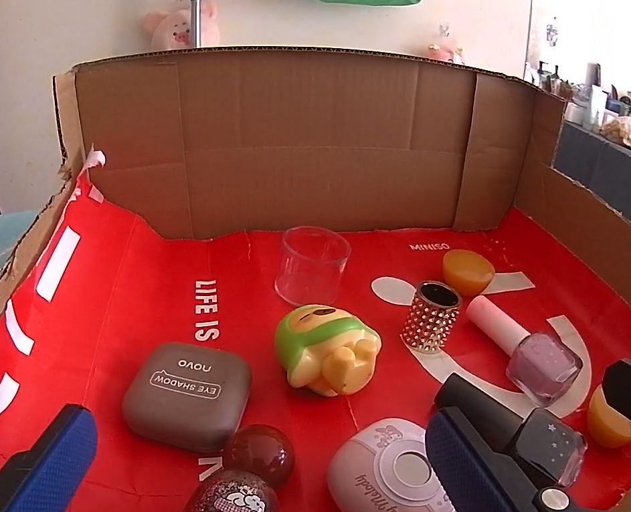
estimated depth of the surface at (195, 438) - 0.139 m
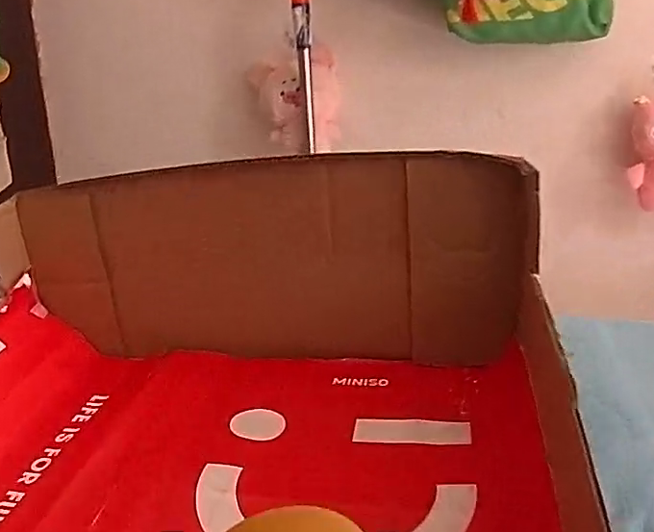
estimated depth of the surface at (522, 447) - 0.267 m
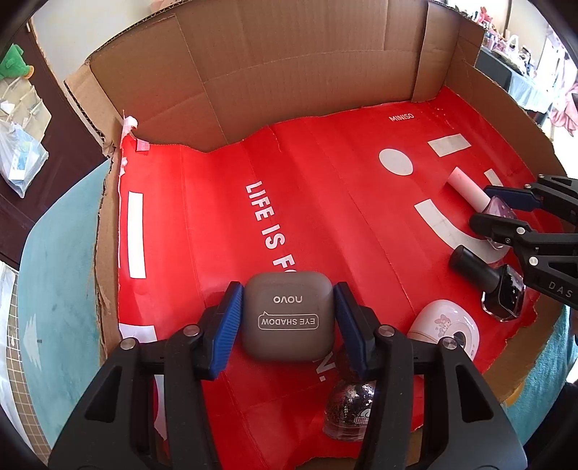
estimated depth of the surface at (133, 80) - 0.099 m
